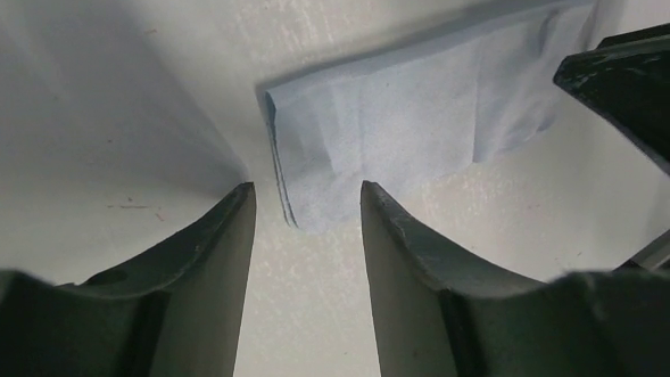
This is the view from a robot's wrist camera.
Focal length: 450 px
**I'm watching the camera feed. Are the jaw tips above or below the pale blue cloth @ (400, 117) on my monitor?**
below

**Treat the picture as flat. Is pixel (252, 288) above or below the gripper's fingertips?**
below

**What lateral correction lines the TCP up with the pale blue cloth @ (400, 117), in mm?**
right 36

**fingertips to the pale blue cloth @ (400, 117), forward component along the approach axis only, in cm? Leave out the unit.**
2.8

